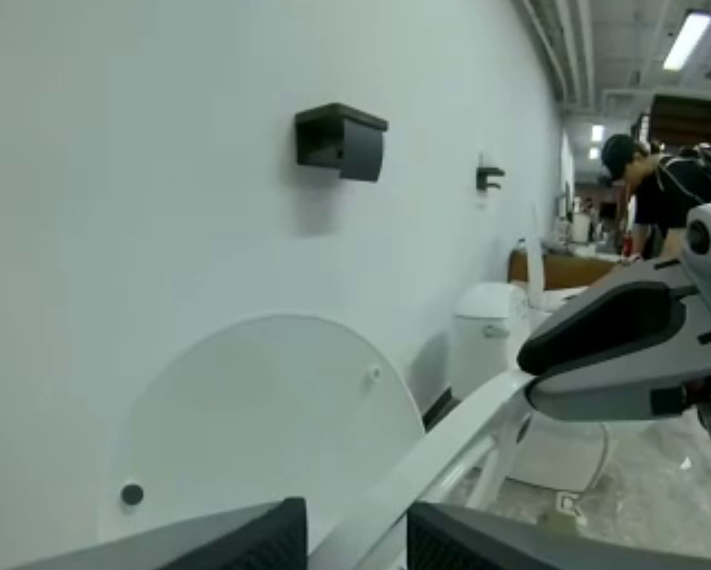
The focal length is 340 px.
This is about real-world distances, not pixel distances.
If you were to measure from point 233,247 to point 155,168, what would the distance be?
0.180 meters

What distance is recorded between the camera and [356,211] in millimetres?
837

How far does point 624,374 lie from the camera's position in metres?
0.126

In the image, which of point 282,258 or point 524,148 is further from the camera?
point 524,148

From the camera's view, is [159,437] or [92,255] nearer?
[159,437]

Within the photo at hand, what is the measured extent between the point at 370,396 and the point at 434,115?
1.088 metres

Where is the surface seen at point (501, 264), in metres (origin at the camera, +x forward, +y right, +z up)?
(2.170, 0.972, 0.151)

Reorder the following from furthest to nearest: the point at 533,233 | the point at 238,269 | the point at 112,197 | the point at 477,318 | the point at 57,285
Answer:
the point at 533,233 > the point at 477,318 > the point at 238,269 > the point at 112,197 > the point at 57,285

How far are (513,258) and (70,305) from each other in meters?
2.463

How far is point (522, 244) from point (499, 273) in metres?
0.534

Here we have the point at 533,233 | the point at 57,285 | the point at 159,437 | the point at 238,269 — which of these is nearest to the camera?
the point at 159,437

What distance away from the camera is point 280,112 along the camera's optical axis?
0.615 m

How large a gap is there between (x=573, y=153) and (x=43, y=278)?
7.499m

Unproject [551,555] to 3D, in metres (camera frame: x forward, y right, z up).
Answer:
(0.051, 0.042, -0.055)

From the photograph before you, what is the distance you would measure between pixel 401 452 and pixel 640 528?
44.33 inches

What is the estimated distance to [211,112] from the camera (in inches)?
19.91

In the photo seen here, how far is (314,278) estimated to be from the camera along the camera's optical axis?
0.740 meters

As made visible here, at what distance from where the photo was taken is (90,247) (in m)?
0.381

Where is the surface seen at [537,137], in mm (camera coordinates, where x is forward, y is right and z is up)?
(2879, 1669, 1412)

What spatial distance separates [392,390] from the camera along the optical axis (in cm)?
37.1

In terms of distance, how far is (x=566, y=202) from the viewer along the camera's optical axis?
4884 mm

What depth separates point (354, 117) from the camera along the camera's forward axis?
62.0cm

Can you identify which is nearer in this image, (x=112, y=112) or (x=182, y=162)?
(x=112, y=112)
